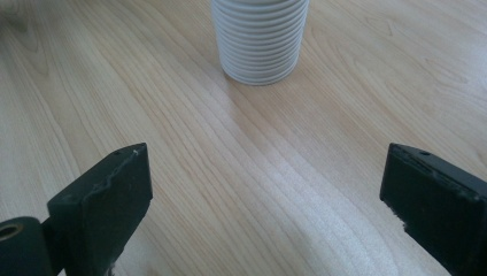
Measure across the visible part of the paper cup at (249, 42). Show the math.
Physical size: about 6.6 cm
Edges: (217, 42), (300, 42)
Apparent size = 300 - 217 = 83 px
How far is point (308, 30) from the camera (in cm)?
24.5
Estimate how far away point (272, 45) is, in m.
0.18
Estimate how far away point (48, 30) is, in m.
0.27
